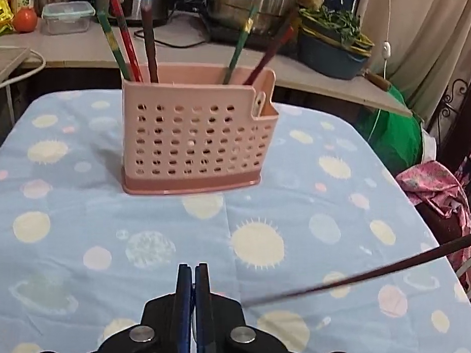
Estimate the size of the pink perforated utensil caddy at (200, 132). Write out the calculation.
Real size ≈ 15.9 cm
Opposite edges: (200, 64), (200, 192)
Size in pixels = 192 - 64 = 128 px
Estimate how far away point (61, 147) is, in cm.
42.9
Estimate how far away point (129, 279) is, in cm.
29.0
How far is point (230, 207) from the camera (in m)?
0.38
